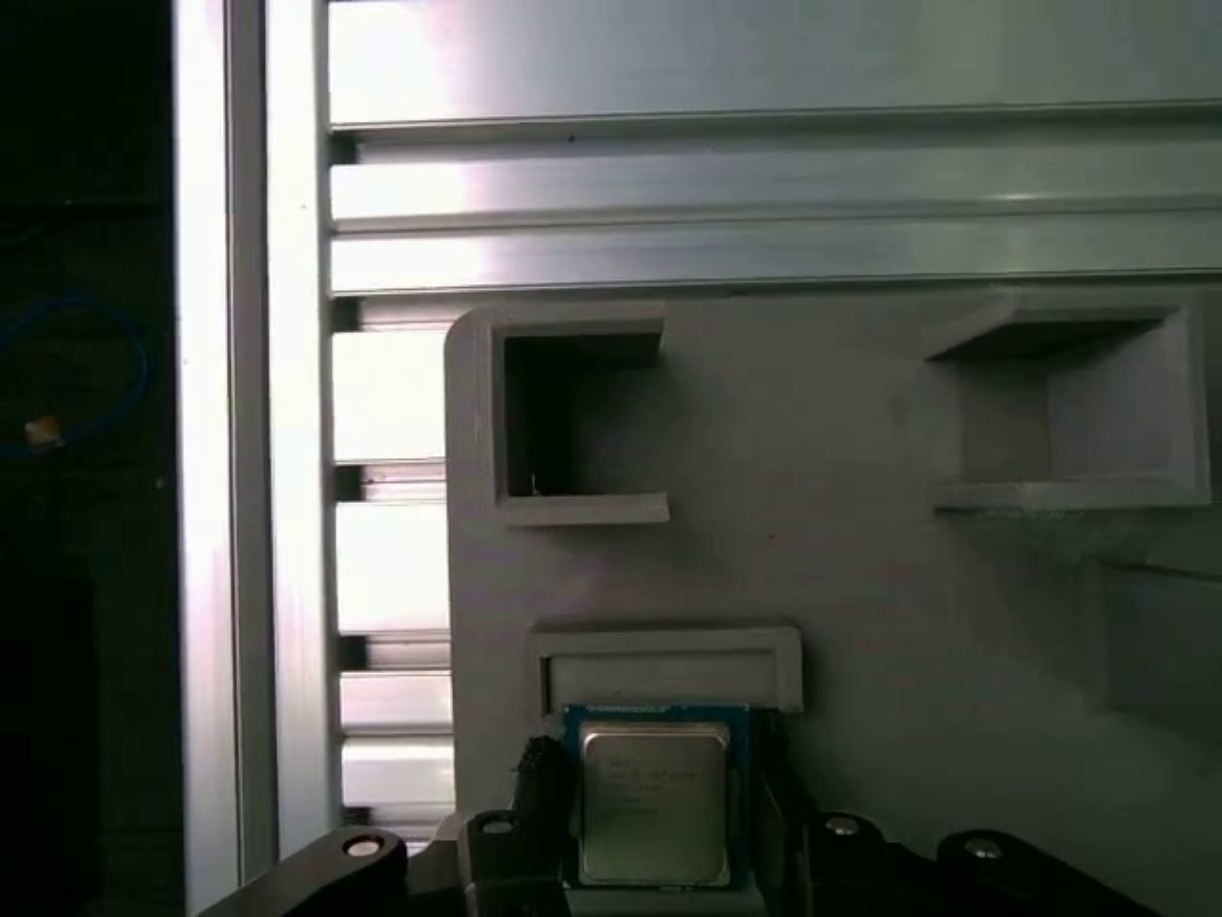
- the grey moulded tray at <1079, 400> width: 4.7 cm.
- the grey moulded tray at <1079, 400> camera depth: 15.6 cm.
